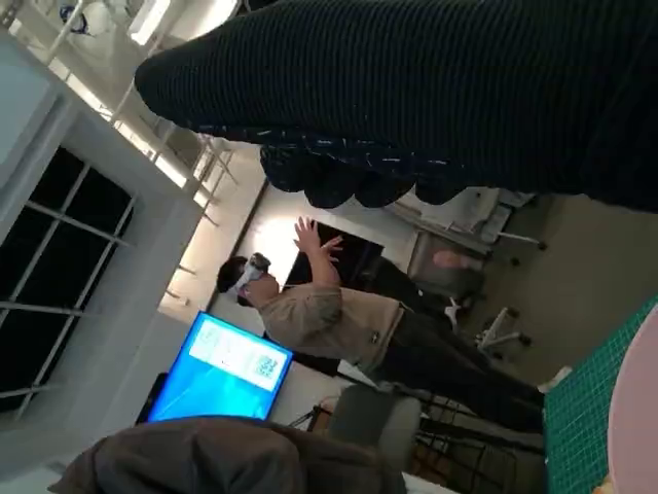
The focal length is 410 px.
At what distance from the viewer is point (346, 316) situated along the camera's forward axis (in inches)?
61.49

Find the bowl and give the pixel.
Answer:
(638, 411)

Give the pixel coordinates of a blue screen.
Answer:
[222,369]

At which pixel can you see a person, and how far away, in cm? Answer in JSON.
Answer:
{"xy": [338, 319], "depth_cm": 155.3}

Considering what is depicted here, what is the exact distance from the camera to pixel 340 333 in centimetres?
155.3
